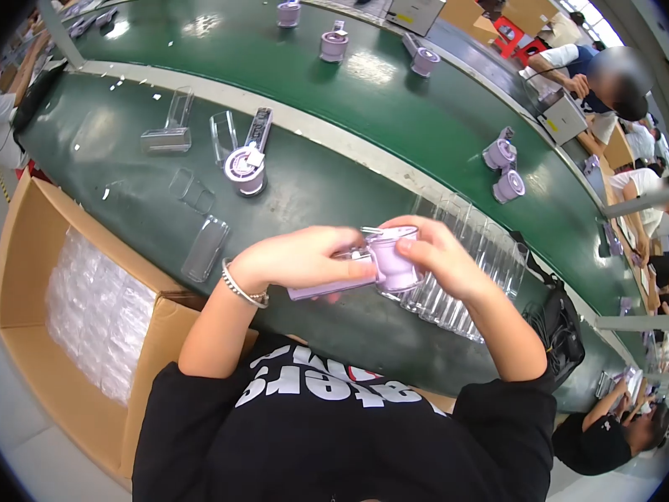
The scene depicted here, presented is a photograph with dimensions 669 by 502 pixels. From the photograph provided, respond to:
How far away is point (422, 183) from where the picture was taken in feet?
1.406

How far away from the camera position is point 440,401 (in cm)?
40.0

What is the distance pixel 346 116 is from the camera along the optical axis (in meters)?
0.446

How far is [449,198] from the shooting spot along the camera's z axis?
0.410 metres

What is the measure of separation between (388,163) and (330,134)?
11.4 centimetres

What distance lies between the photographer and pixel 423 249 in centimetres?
22.0

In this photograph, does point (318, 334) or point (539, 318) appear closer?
point (318, 334)

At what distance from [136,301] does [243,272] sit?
0.407 meters

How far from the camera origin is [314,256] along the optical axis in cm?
23.5

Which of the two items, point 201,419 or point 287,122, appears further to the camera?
point 287,122

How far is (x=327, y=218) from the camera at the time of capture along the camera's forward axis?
1.295ft

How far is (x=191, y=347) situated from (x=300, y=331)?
17.1cm

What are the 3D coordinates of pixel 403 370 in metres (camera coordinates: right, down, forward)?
(0.117, 0.205, 0.394)

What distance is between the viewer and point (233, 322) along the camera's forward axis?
250 millimetres

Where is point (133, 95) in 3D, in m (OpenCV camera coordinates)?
(-0.448, -0.342, 0.353)

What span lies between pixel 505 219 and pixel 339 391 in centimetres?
49.1

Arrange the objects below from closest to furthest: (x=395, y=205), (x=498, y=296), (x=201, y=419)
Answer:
(x=201, y=419) → (x=498, y=296) → (x=395, y=205)

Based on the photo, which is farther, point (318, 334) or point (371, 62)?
point (371, 62)

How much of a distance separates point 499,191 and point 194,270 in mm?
591

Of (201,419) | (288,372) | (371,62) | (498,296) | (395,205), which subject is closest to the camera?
(201,419)

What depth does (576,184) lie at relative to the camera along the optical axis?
554 millimetres

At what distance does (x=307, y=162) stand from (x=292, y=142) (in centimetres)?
4.6

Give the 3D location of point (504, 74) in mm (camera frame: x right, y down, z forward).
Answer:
(579, -611, 578)
